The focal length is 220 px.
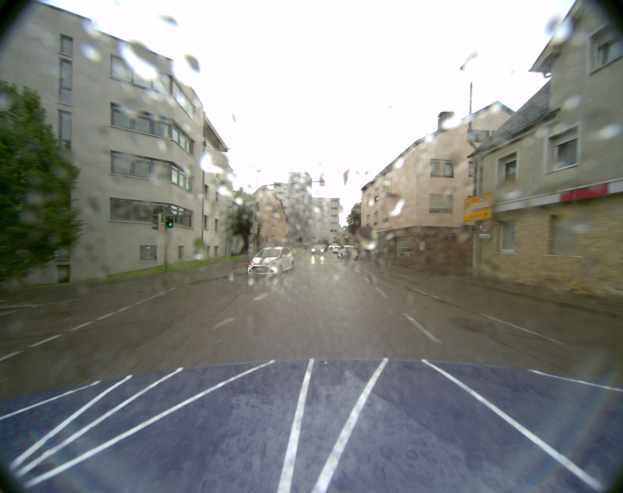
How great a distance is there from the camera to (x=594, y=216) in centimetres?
694

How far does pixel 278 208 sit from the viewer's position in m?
41.4

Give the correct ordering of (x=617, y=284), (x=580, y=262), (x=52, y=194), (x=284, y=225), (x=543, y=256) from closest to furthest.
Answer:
(x=617, y=284) < (x=580, y=262) < (x=543, y=256) < (x=52, y=194) < (x=284, y=225)

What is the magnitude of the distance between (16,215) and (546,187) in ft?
66.6

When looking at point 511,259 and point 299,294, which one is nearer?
point 299,294

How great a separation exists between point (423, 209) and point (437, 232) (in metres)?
2.12

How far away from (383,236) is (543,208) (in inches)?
560

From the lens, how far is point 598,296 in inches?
267

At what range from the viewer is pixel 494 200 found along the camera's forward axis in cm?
1029

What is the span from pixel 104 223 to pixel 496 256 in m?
21.6

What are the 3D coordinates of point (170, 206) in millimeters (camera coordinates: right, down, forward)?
(-9943, -2936, 15305)

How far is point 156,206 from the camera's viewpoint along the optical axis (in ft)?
57.0

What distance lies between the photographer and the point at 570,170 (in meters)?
7.68

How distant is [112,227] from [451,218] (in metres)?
23.3

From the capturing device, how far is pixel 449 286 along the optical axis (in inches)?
376

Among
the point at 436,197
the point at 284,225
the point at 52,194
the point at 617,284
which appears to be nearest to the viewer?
the point at 617,284

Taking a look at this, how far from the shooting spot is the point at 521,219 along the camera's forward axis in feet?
30.2

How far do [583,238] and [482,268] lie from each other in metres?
4.01

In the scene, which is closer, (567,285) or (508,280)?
(567,285)

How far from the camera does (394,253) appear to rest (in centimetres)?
2210

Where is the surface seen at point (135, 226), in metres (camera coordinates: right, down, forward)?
(-11.41, -1.45, 14.11)

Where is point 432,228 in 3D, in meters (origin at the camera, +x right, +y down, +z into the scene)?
(9.25, -1.59, 16.92)

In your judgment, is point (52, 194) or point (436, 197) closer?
point (52, 194)
